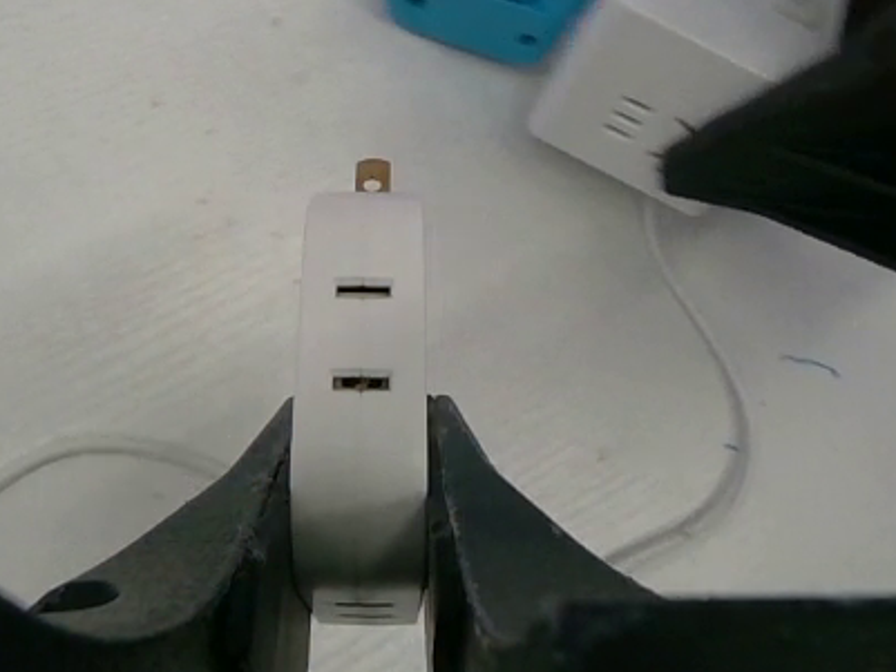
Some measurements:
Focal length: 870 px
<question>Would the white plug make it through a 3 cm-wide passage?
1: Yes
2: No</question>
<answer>1: Yes</answer>
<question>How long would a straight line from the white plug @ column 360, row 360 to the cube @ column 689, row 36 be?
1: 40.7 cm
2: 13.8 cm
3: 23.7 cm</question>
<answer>2: 13.8 cm</answer>
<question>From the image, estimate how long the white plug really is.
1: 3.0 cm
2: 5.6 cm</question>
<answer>2: 5.6 cm</answer>
